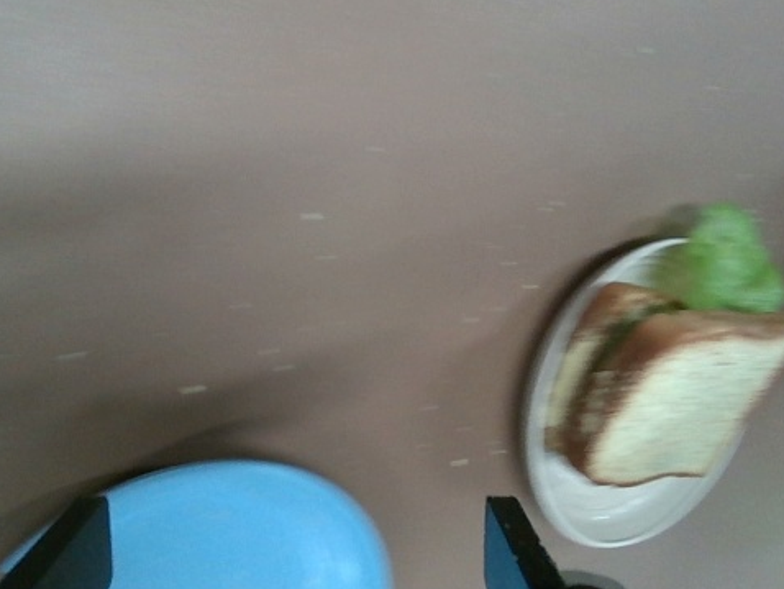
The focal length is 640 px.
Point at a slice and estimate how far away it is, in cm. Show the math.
Location: (656, 410)
Endpoints: (604, 483), (732, 312)
Apparent size = sqrt((732 - 604)**2 + (483 - 312)**2) = 214 px
Real size ~ 11.7 cm
Distance from the camera = focal length * real size / apparent size = 640 * 11.7 / 214 = 35.0 cm
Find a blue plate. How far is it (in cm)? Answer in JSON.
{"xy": [241, 557], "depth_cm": 30.5}
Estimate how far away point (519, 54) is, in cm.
33.1
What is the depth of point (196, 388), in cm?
28.6
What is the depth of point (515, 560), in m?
0.120
